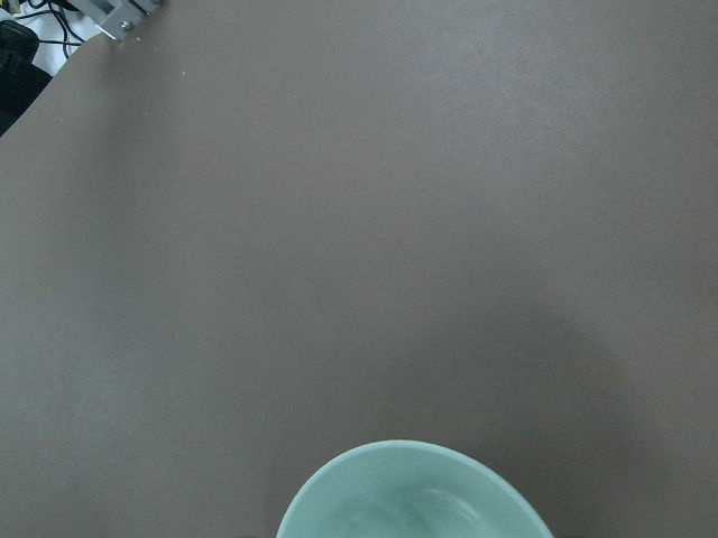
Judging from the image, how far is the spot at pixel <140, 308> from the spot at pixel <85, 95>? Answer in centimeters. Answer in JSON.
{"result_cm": 19.8}
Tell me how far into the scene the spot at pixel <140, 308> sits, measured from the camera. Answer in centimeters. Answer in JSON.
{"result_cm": 36.9}
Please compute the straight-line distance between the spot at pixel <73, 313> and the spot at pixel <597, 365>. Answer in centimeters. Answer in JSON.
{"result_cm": 36.1}
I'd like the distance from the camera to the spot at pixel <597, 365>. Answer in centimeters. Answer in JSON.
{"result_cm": 25.4}
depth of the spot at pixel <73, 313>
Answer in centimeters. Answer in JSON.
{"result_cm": 39.3}
